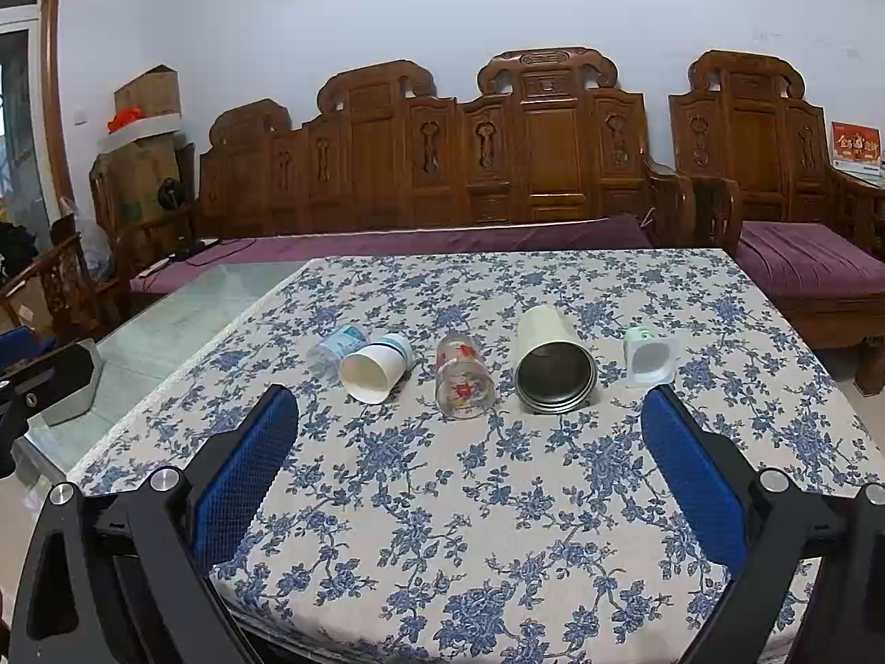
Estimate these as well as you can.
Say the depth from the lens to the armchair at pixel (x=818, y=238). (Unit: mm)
approx. 1051 mm
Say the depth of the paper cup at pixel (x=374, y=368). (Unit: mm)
approx. 482 mm
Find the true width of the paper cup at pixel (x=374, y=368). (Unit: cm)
approx. 6.0 cm
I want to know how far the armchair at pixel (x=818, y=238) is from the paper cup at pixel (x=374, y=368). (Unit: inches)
approx. 55.3 in
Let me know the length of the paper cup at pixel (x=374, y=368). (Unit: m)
approx. 0.099 m
